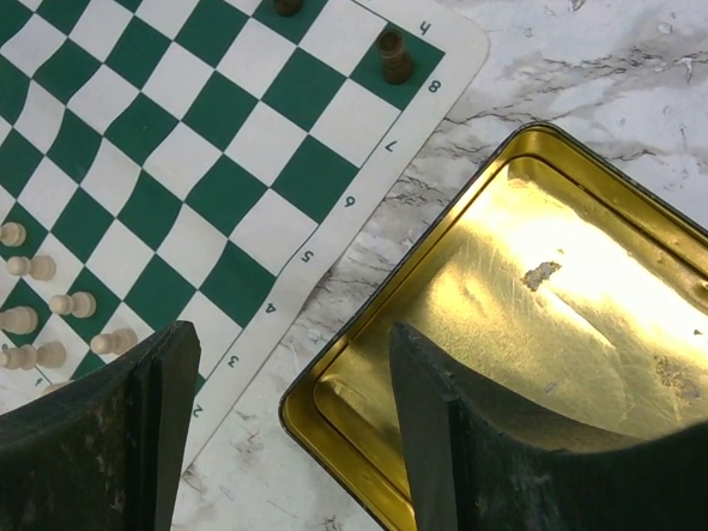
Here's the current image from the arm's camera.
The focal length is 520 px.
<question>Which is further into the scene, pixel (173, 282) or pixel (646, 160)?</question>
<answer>pixel (173, 282)</answer>
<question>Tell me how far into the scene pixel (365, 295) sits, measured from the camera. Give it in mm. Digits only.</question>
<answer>276</answer>
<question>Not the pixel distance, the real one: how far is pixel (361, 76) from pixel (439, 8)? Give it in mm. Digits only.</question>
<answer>53</answer>
